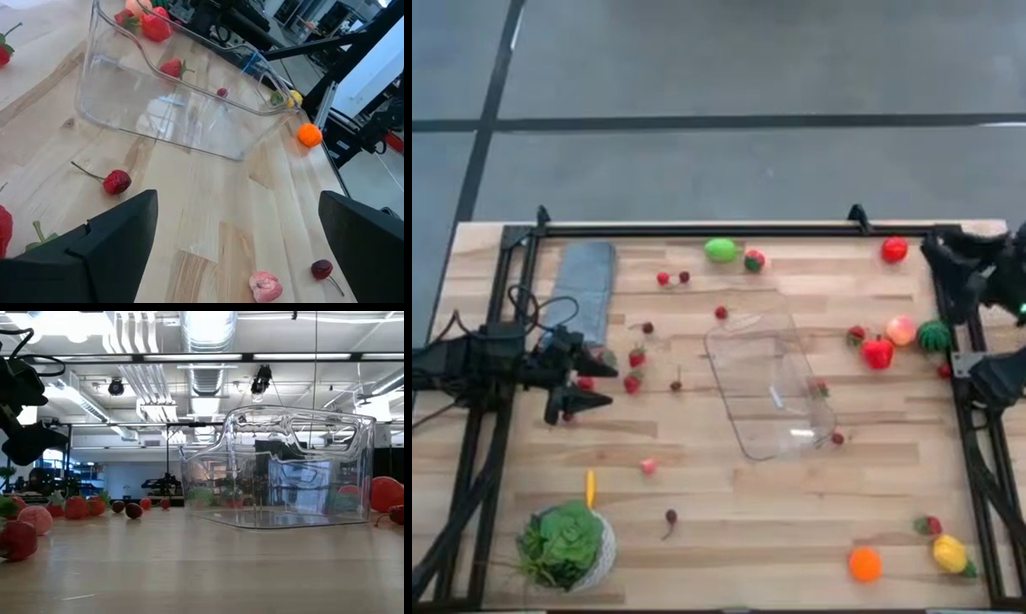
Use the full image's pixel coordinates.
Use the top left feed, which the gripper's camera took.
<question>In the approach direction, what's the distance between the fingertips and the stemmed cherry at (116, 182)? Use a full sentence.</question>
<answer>Only counting the approach direction, the stemmed cherry at (116, 182) is forward of the fingertip plane by 7.8 centimeters.</answer>
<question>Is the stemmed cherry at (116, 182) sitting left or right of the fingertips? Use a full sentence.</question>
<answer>In the photo, the stemmed cherry at (116, 182) is found to the left of the gripper.</answer>
